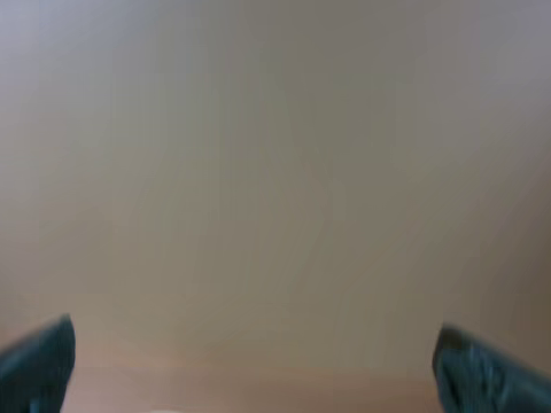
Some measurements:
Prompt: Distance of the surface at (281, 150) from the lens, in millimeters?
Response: I'd estimate 596 millimeters.

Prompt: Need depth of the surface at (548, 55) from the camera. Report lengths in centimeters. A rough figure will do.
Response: Close to 51 centimeters.

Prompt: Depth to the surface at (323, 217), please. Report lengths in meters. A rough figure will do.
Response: 0.61 meters from the camera.

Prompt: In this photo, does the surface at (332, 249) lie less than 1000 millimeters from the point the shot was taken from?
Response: yep

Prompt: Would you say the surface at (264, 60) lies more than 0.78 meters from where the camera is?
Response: nope

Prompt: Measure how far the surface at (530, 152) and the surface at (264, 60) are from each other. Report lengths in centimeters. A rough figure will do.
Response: roughly 40 centimeters

